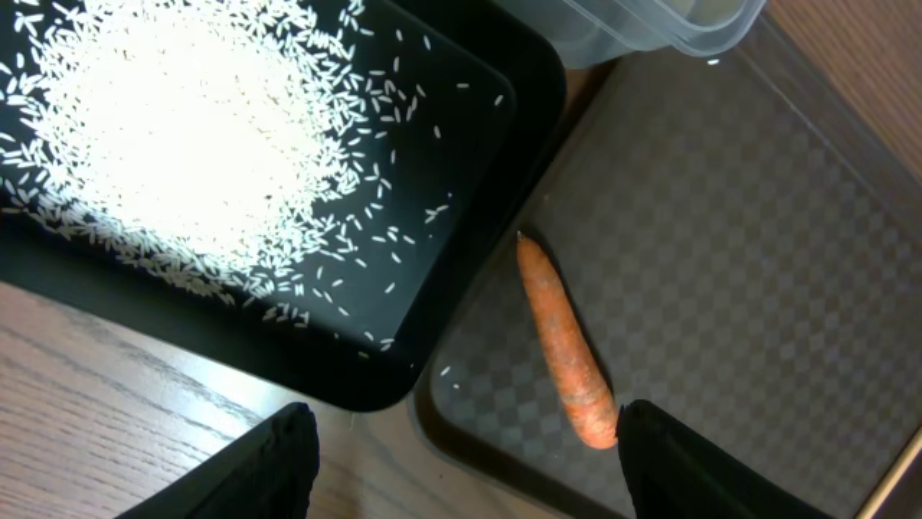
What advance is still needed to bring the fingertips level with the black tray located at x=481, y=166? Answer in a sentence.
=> Ignoring sideways offset, the black tray located at x=481, y=166 is ahead of the fingertips along the approach axis by 16.9 centimeters.
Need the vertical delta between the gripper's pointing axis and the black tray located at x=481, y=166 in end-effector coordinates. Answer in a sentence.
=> The up/down offset of the black tray located at x=481, y=166 from the tool axis, in the end effector's frame, is 0.8 centimeters up.
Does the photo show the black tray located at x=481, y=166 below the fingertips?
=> No.
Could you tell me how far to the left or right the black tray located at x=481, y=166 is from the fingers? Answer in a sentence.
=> Compared with the fingertips, the black tray located at x=481, y=166 sits off to the side by 0.9 centimeters to the right.
